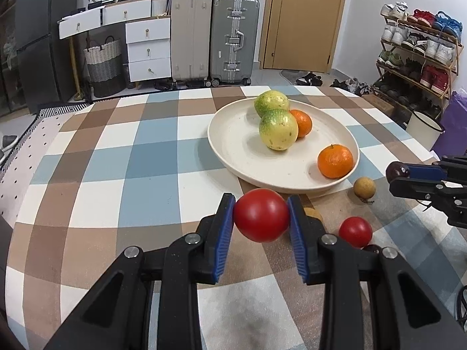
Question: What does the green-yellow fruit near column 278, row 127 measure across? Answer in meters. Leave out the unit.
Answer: 0.057

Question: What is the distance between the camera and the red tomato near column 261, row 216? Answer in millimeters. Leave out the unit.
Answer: 103

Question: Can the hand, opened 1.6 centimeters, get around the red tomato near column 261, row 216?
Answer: no

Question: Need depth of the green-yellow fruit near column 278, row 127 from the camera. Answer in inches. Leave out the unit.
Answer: 11.4

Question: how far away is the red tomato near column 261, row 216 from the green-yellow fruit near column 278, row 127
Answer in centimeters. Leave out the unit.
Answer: 19.9

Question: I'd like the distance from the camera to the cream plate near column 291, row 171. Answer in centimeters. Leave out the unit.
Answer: 28.7

